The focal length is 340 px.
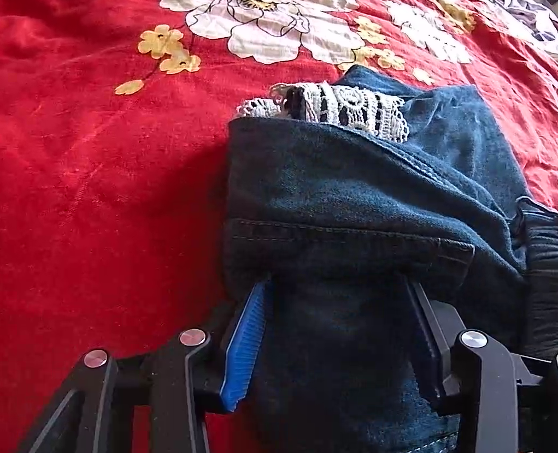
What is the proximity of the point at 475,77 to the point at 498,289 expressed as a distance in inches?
10.16

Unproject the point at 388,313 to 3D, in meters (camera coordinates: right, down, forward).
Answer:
(0.035, 0.029, 0.104)

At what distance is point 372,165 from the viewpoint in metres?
0.115

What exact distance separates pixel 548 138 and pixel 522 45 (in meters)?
0.182

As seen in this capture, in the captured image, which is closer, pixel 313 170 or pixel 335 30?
pixel 313 170

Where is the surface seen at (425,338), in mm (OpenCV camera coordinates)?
(36, 30, 77)

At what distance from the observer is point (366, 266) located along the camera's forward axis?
0.107 metres

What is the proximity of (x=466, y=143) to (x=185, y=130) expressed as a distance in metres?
0.151

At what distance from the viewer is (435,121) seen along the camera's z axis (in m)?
0.162

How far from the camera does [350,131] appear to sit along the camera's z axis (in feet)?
0.380

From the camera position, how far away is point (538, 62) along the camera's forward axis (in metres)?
0.323

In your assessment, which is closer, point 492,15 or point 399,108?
point 399,108

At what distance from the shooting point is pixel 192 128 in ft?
0.502

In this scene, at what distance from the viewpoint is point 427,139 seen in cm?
15.6

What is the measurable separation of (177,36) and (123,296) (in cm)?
15.4

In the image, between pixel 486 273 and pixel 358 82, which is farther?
pixel 358 82

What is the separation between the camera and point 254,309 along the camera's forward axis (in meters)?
0.100
